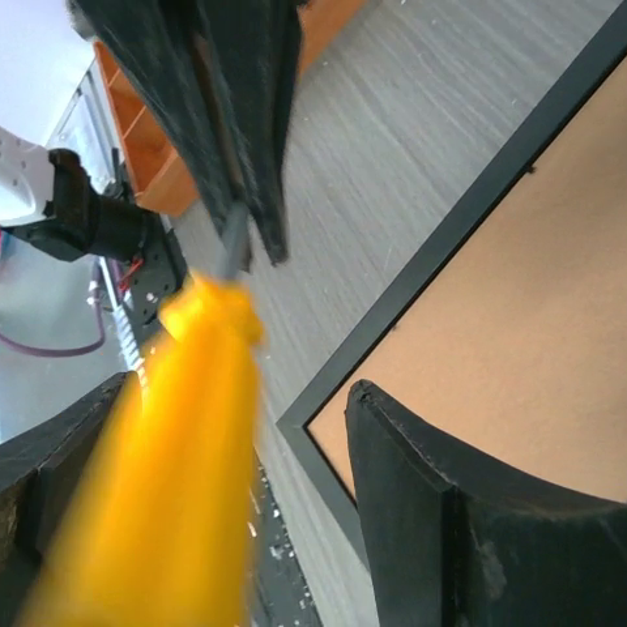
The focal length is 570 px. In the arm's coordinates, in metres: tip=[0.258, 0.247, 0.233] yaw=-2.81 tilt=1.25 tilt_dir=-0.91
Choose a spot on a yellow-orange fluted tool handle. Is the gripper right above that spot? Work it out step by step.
Yellow-orange fluted tool handle: at (146, 562)
Going straight down, the gripper lands at: (516, 423)
Error right in the picture ≈ 0.051 m (measured parallel to the ground, though from here the point appears left of the landing spot)
Error up in the picture ≈ -0.030 m
Picture right, in the arm's axes = (cos(yaw), sin(yaw)) = (cos(-2.81), sin(-2.81)) = (-0.946, -0.326)
Picture up, in the arm's axes = (-sin(yaw), cos(yaw)) = (0.326, -0.946)
Move = error right * picture right + error up * picture up = 0.051 * (-0.946, -0.326) + (-0.030) * (0.326, -0.946) = (-0.058, 0.012) m
New position = tip + move = (0.258, 0.247) + (-0.058, 0.012) = (0.200, 0.259) m
Length of the move = sqrt((-0.058)^2 + 0.012^2) = 0.059 m
Lined up (within 0.02 m)? 0.059 >= 0.02, so no
